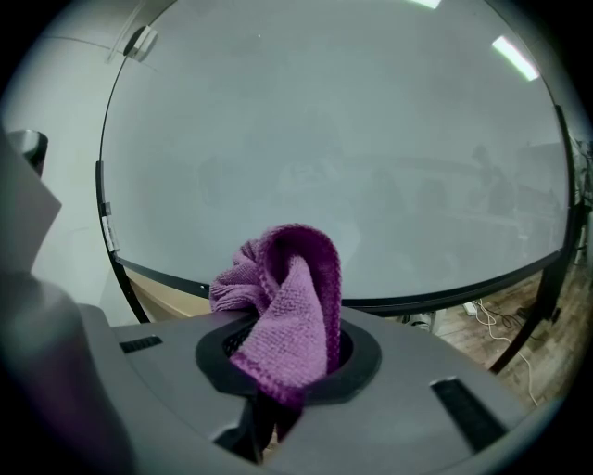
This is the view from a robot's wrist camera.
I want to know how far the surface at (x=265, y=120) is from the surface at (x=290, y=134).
About 3.4 inches
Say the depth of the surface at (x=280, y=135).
About 11.7 inches
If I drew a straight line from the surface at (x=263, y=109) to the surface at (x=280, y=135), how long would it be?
About 4.3 inches
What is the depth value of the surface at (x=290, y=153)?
About 11.8 inches
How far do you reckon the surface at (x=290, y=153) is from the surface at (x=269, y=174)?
About 2.8 inches
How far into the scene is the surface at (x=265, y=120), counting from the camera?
About 11.7 inches
